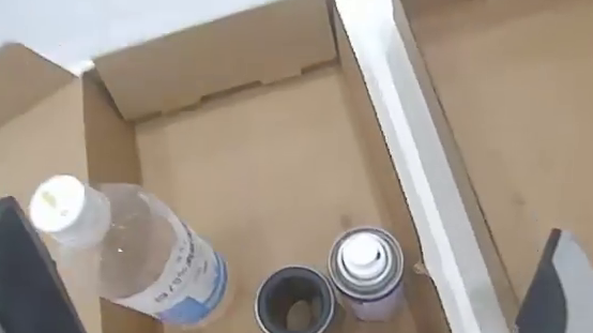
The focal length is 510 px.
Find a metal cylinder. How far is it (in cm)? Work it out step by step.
Location: (363, 263)
Endpoints: (330, 273), (403, 273)
Size in the image = 403 - 330 = 73 px
Actual size ≈ 4.1 cm
Depth = focal length × actual size / size in the image = 510 × 4.1 / 73 = 28.6 cm
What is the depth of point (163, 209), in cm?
29.8
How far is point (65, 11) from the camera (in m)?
1.783
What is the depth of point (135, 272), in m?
0.281
